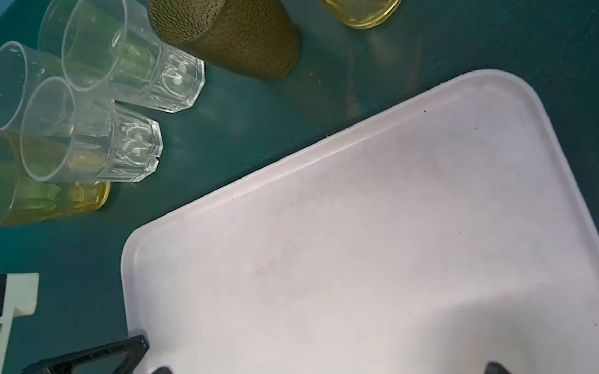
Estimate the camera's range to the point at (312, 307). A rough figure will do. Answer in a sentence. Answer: The camera sees the point at (312, 307) at a depth of 0.26 metres.
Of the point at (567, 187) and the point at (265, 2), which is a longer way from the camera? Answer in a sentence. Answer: Ranking the point at (567, 187) and the point at (265, 2) by depth, the farther comes out as the point at (265, 2).
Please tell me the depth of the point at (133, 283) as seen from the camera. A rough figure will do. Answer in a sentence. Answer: The picture puts the point at (133, 283) at a depth of 0.36 metres.
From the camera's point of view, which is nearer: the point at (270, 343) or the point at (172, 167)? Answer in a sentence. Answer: The nearer to the camera, of the point at (270, 343) and the point at (172, 167), is the point at (270, 343).
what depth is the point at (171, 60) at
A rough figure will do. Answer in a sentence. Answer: The distance from the camera to the point at (171, 60) comes out to 0.31 metres.
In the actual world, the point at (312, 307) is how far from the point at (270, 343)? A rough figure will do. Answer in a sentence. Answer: The straight-line distance between the point at (312, 307) and the point at (270, 343) is 0.05 metres.
